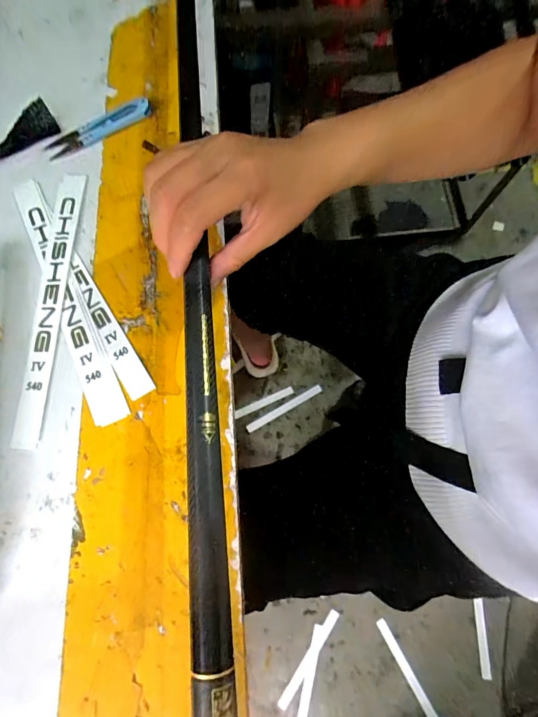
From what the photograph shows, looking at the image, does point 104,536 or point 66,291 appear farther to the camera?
point 66,291

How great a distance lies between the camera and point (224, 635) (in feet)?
0.592

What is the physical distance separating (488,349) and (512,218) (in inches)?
37.96

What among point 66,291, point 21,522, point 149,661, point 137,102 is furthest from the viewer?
point 137,102

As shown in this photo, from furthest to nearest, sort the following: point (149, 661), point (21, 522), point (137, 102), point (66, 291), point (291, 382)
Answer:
point (291, 382)
point (137, 102)
point (66, 291)
point (21, 522)
point (149, 661)

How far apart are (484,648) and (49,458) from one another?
3.361ft

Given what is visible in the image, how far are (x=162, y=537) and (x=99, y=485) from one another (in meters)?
0.057

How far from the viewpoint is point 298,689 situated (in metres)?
0.792

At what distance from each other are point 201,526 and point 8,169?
352mm

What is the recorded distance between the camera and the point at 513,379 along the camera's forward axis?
29.4 cm

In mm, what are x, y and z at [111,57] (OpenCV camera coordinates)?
(-154, -294, 368)

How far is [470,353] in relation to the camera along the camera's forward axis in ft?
1.087

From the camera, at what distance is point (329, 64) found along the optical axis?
673 mm

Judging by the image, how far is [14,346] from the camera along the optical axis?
0.921ft

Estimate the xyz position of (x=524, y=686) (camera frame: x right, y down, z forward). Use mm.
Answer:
(552, 709, 806)

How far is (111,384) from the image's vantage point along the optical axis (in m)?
0.275

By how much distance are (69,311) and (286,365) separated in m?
0.743

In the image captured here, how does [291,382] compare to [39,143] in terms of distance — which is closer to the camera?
[39,143]

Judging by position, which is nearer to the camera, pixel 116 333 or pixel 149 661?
pixel 149 661

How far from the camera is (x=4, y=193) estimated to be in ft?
1.058

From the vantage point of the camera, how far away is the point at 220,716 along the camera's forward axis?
6.43 inches

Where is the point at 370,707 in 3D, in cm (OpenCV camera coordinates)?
(21.5, 73.8, 78.0)

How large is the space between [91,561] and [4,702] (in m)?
0.093
